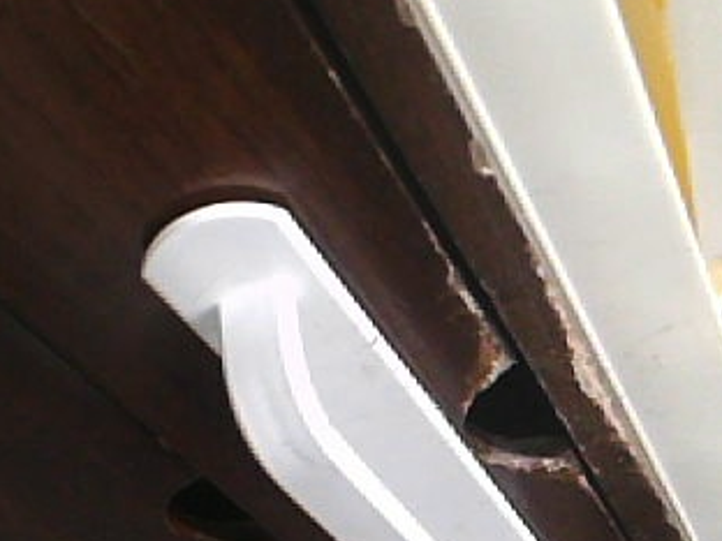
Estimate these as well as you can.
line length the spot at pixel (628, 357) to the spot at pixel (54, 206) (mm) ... 134
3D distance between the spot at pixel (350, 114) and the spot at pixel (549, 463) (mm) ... 125
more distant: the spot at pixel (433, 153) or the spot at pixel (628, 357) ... spot at pixel (628, 357)
